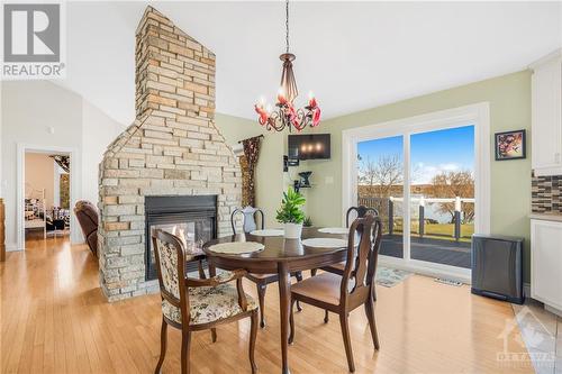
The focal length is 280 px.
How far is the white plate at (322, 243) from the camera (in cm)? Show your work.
Opposite edges: (302, 243), (347, 243)
True size ~ 34.1 cm
Apparent size = 347 - 302 = 45 px
Distance from the camera = focal length * true size / apparent size = 280 * 34.1 / 45 = 212.2 cm
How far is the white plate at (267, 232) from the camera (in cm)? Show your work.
Opposite edges: (249, 232), (284, 232)
True size ~ 32.0 cm
Apparent size = 284 - 249 = 35 px
Distance from the camera = focal length * true size / apparent size = 280 * 32.0 / 35 = 256.0 cm
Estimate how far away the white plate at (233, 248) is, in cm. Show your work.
Opposite edges: (207, 247), (264, 247)
True size ~ 40.2 cm
Apparent size = 264 - 207 = 57 px
Distance from the camera = focal length * true size / apparent size = 280 * 40.2 / 57 = 197.5 cm
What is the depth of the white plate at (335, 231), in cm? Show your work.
Opposite edges: (317, 230), (348, 231)
True size ~ 29.6 cm
Apparent size = sqrt((348 - 317)**2 + (231 - 230)**2) = 31 px
Distance from the camera = focal length * true size / apparent size = 280 * 29.6 / 31 = 267.4 cm
